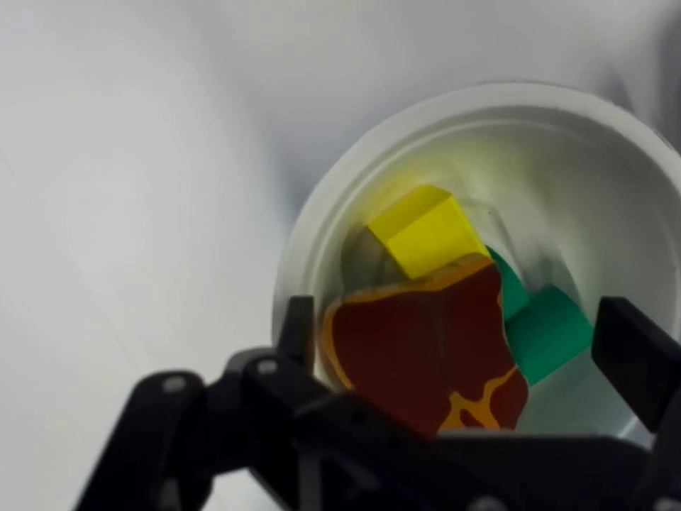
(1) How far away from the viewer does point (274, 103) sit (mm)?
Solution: about 216 mm
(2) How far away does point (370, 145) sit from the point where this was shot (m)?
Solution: about 0.156 m
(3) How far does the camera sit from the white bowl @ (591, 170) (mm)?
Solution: about 186 mm
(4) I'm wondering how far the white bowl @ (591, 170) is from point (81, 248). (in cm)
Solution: about 20.4 cm
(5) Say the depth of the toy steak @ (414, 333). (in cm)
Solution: about 17.9 cm
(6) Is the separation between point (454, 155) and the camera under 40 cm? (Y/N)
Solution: Y
